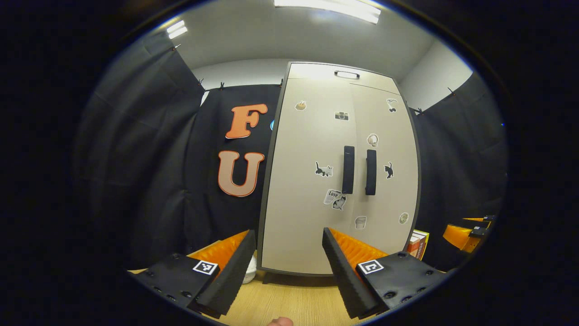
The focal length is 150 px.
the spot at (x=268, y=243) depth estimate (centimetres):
38.1
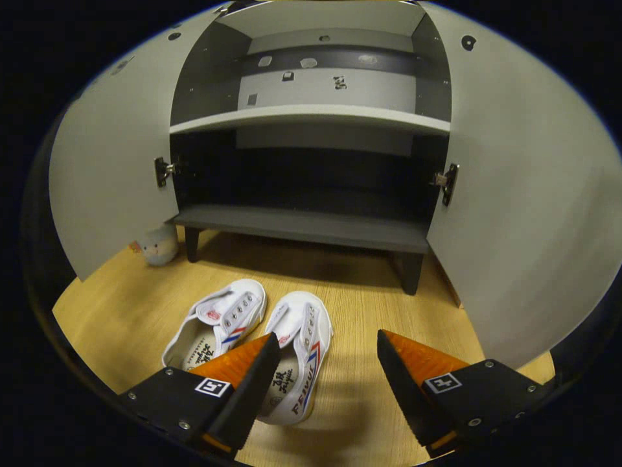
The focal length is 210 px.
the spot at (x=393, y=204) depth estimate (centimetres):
43.2
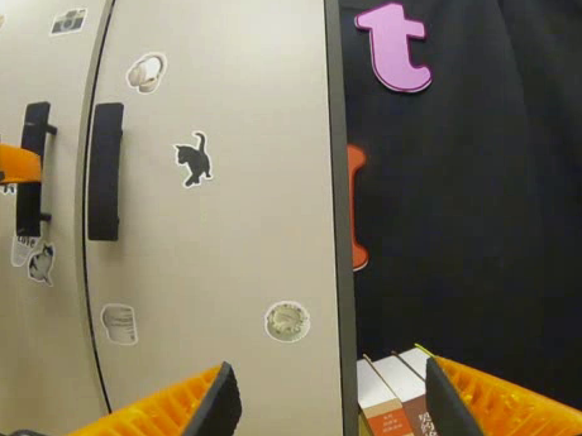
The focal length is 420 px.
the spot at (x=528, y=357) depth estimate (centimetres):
83.9
